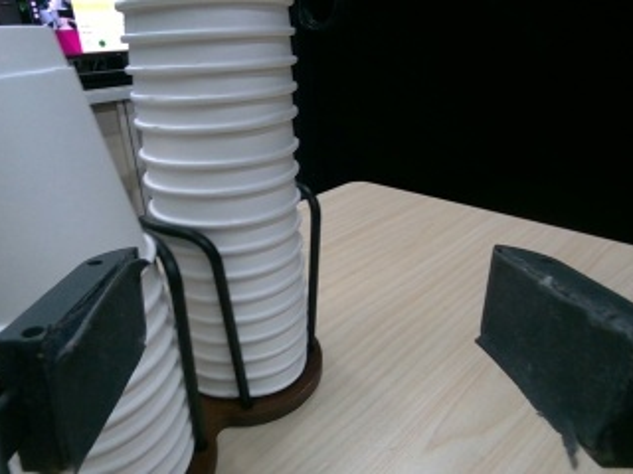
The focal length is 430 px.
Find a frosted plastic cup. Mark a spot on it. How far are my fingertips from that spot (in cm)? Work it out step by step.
Where the fingertips would meet: pixel (317, 265), depth ≈ 11.4 cm
Frosted plastic cup: pixel (248, 139), depth ≈ 20.5 cm
Ahead = object depth − fingertip depth = 20.5 − 11.4 = 9.1 cm
Right of the fingertips ≈ -2.5 cm
Down from the fingertips ≈ -5.4 cm
Distance = √(ahead² + right² + down²) = √(9.1² + (-2.5)² + (-5.4)²) = 10.9 cm
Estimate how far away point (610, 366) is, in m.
0.07
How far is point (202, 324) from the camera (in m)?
0.24
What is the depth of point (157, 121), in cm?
20.6
